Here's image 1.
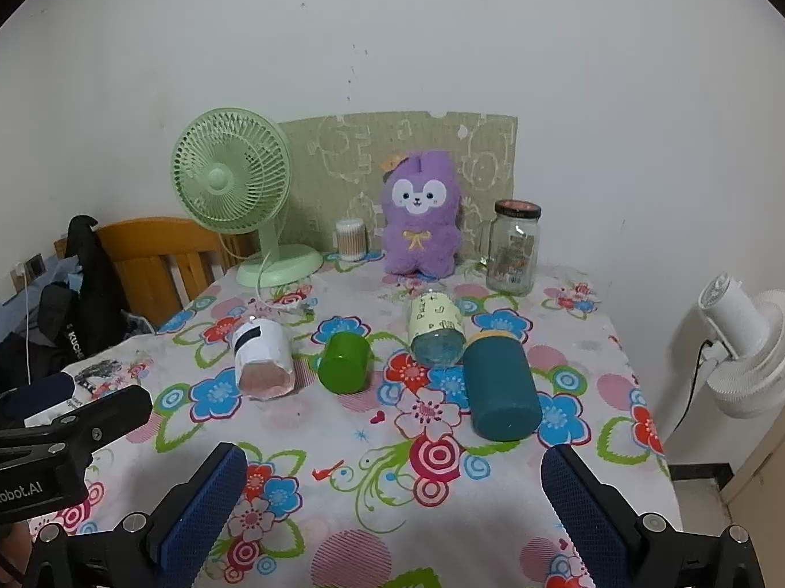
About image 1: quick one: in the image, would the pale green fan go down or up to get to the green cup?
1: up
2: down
2
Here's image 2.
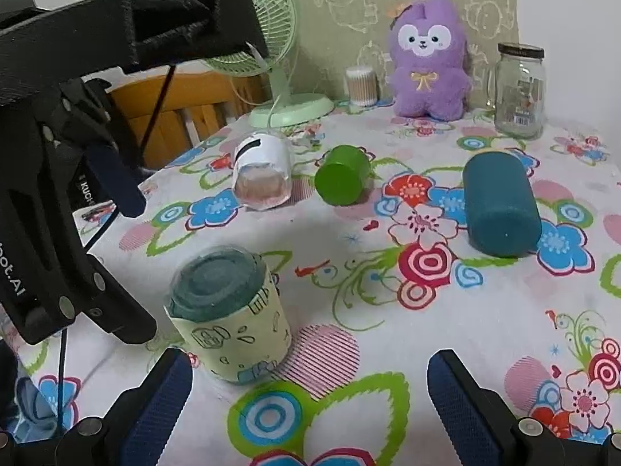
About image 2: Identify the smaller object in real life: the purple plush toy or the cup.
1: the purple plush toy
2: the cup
2
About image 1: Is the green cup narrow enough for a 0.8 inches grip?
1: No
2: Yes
1
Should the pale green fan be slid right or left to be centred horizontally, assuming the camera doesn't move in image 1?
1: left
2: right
2
